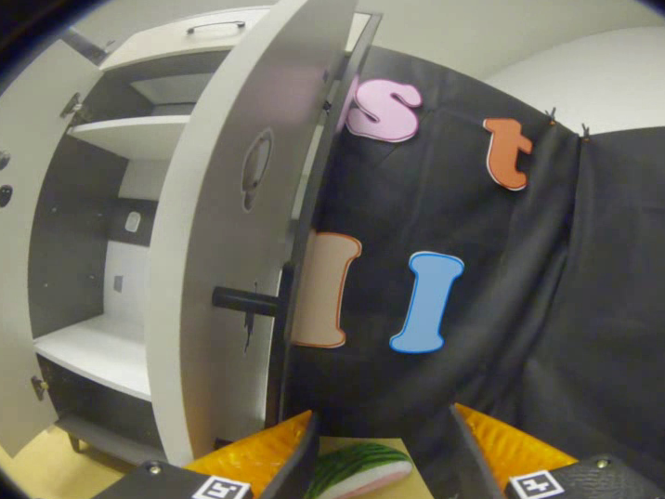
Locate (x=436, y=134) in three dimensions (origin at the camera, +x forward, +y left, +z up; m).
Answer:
(0.713, -0.263, 0.361)

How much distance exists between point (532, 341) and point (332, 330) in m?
0.634

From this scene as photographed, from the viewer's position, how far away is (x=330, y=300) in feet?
2.305

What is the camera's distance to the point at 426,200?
709 mm

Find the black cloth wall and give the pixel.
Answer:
(644, 299)

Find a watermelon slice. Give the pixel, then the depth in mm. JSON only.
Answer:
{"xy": [357, 471], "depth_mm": 470}

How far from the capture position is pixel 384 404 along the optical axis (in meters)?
0.722

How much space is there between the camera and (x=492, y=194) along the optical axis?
2.400ft

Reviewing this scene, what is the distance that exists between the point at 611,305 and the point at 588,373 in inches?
8.97

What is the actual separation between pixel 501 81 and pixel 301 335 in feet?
7.237

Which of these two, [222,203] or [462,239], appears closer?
[222,203]

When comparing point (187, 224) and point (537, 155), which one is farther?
point (537, 155)

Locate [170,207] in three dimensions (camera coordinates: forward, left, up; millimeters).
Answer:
(90, 55, 18)

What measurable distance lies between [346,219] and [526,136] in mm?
680

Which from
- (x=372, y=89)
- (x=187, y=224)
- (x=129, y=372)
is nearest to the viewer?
(x=187, y=224)

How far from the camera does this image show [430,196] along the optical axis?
27.90 inches

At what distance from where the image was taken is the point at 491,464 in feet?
0.221

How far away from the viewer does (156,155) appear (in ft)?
1.729

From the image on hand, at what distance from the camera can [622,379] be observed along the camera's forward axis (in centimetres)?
40.2
